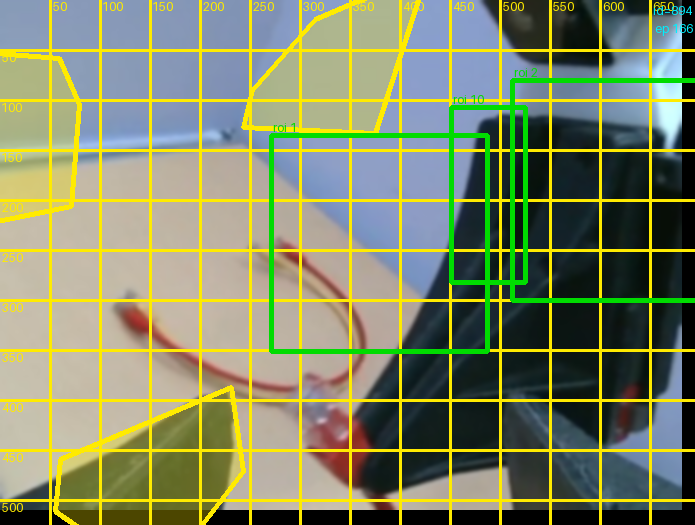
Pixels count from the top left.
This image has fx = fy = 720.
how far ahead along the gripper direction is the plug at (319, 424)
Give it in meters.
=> Approximately 0.02 metres.
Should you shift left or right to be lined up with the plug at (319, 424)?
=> Left.
